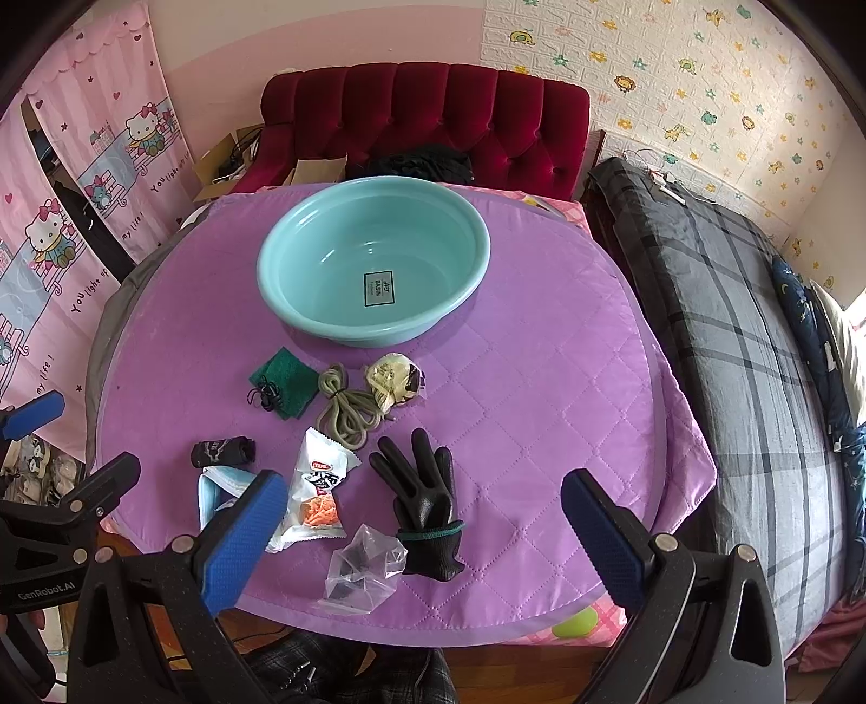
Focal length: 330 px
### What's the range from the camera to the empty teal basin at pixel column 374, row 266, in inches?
The empty teal basin at pixel column 374, row 266 sits about 17.7 inches away.

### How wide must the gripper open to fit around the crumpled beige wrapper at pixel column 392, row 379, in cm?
Something like 5.4 centimeters.

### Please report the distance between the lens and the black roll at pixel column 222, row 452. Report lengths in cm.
30.9 centimeters from the camera.

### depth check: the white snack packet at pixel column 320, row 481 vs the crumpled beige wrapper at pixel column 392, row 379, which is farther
The crumpled beige wrapper, it's more distant.

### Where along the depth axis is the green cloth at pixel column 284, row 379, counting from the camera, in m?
I'd estimate 0.369 meters.

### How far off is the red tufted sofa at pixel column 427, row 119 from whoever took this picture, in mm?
It's roughly 921 millimeters from the lens.

